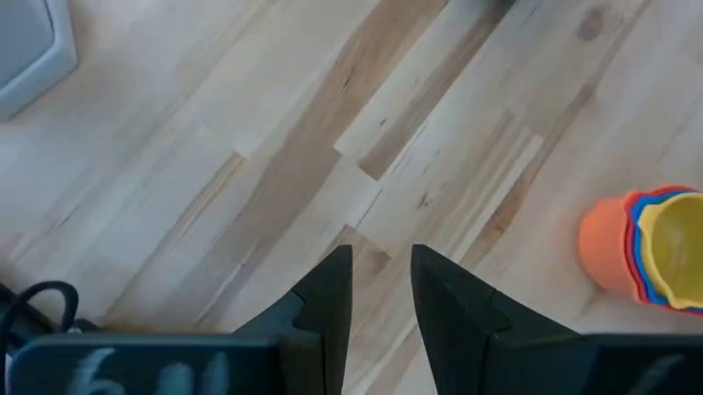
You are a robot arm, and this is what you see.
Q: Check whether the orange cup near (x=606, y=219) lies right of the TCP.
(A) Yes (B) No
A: (A)
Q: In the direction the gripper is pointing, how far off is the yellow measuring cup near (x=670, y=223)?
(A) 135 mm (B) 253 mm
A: (A)
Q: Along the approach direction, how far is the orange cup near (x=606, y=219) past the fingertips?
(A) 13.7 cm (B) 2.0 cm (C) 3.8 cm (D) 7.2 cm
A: (A)
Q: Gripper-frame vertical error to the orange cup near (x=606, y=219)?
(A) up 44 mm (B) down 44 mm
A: (B)
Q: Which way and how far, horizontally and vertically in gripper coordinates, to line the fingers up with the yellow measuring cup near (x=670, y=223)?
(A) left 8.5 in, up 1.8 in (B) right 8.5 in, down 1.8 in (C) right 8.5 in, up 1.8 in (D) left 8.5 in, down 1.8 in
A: (B)
